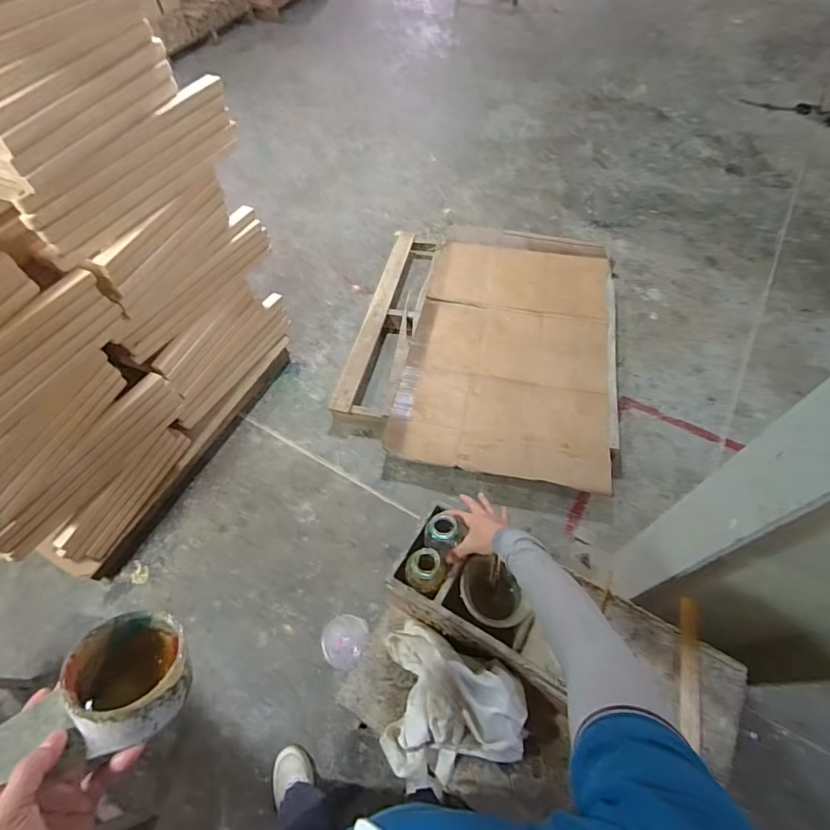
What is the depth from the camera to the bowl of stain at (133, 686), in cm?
35.0
